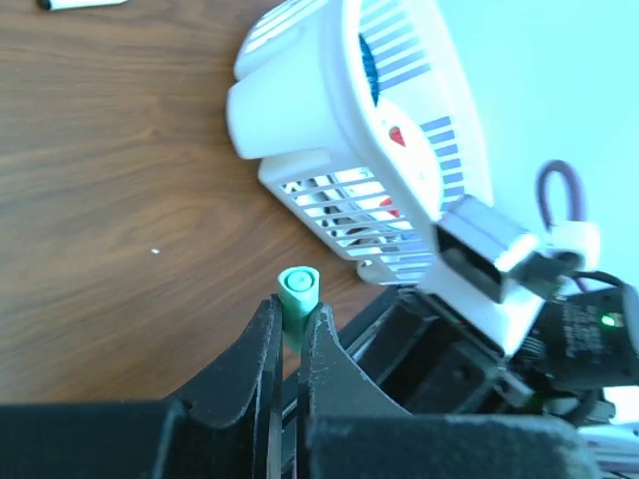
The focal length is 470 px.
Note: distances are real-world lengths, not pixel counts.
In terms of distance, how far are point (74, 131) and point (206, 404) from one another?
306 mm

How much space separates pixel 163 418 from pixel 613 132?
71.9 centimetres

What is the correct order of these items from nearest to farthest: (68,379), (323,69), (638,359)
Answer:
(638,359), (68,379), (323,69)

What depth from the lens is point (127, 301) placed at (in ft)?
1.085

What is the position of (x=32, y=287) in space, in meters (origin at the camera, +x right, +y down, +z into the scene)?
(-0.172, 0.029, 0.277)

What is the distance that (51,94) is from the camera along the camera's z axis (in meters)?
0.308

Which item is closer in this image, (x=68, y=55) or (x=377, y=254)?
(x=68, y=55)

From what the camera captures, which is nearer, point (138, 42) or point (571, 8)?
point (138, 42)

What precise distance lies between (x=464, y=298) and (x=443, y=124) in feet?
1.720

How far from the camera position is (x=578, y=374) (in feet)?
0.860

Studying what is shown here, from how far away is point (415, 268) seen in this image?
0.559m

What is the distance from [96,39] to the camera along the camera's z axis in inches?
13.62

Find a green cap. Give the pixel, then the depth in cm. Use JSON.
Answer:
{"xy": [299, 290], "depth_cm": 13.4}

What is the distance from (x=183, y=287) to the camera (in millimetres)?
375

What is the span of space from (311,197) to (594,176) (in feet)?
1.367

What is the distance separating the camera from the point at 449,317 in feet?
0.756

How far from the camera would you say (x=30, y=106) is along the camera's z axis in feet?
0.966

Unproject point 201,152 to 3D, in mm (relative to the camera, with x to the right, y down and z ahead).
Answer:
(-106, -79, 419)
